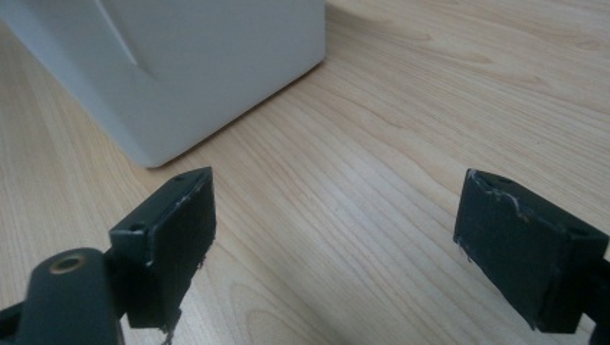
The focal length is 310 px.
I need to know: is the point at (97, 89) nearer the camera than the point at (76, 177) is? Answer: yes
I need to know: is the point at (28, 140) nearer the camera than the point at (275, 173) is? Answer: no
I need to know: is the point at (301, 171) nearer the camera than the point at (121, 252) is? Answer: no
